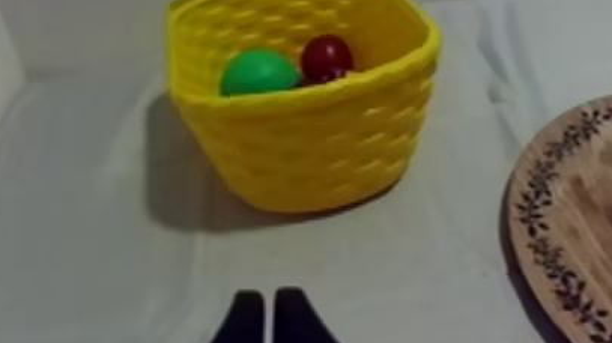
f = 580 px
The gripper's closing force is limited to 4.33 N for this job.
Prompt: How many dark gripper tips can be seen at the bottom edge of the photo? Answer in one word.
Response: Two

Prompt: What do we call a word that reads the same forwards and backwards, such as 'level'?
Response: A word that reads the same in both directions is called a palindrome.

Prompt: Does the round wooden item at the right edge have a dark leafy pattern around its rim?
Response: Yes, it does.

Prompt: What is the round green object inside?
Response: The round green object is inside the yellow basket.

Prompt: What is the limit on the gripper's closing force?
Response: The closing force is limited to 4.33 N.

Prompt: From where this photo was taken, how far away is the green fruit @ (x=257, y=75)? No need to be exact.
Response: roughly 47 centimetres

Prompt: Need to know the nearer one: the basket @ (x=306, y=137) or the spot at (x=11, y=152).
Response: the basket @ (x=306, y=137)

